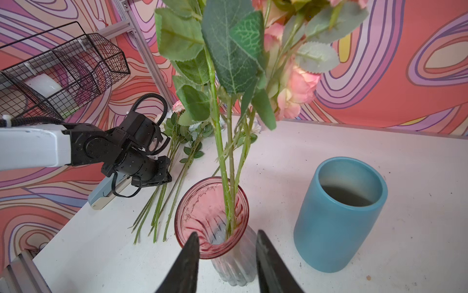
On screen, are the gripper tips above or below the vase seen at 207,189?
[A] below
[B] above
[A]

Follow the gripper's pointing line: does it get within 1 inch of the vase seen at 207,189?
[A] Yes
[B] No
[B]

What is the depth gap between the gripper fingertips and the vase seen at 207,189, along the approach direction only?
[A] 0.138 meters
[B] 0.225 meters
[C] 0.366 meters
[A]

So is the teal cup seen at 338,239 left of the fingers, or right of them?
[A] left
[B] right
[B]

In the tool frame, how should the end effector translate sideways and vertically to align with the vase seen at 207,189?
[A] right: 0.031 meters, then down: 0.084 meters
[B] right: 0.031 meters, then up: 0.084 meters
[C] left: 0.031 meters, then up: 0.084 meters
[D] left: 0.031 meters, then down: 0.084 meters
[D]

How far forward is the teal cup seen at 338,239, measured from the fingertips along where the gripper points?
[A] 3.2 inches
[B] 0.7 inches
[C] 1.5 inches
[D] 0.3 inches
[A]

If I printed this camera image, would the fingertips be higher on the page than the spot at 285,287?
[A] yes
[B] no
[A]

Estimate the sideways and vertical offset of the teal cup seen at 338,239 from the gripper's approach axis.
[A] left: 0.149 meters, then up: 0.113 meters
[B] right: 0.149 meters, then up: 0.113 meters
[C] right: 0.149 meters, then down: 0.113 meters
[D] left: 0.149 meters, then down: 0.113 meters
[C]

